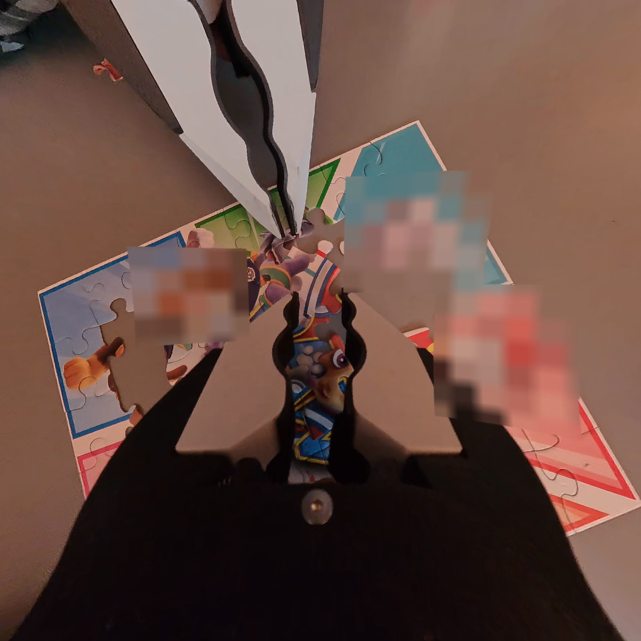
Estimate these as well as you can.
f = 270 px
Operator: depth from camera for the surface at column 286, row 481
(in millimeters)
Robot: 142
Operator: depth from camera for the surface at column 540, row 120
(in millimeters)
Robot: 160
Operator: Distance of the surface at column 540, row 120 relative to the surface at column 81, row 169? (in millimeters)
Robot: 296
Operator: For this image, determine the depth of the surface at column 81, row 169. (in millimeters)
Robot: 185
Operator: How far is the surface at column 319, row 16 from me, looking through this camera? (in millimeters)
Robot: 106
